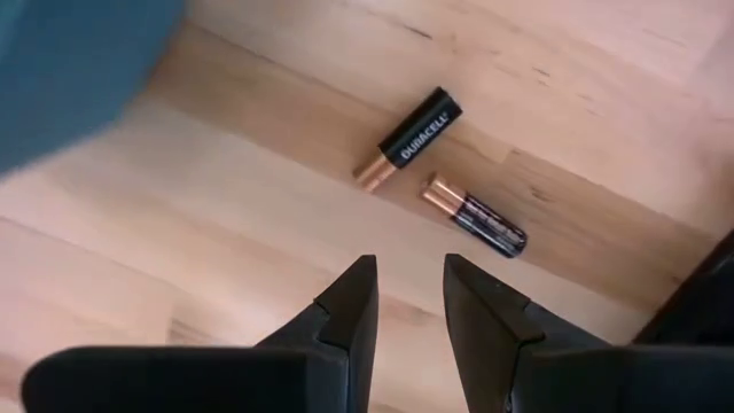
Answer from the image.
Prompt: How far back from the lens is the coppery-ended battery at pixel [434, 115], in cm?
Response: 14

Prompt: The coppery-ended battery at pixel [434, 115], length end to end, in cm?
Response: 5

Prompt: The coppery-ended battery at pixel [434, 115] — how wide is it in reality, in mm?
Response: 13

